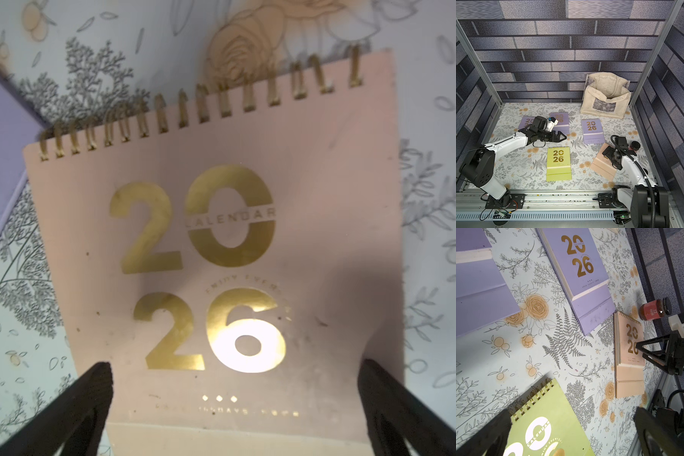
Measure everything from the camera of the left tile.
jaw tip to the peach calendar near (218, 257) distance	4.1 cm
